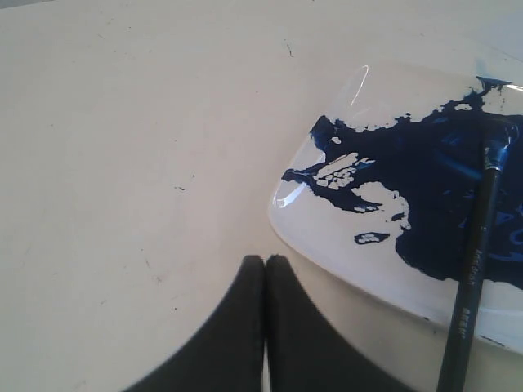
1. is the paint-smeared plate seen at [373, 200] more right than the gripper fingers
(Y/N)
Y
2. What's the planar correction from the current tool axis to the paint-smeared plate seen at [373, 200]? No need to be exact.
right by 8cm, then down by 5cm
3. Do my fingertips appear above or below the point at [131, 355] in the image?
above
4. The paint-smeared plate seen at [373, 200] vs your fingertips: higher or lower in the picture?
higher
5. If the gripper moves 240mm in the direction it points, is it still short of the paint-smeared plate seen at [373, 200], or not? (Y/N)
N
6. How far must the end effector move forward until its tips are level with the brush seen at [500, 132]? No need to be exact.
~22cm
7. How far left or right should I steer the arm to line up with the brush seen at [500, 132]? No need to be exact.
right by 19cm
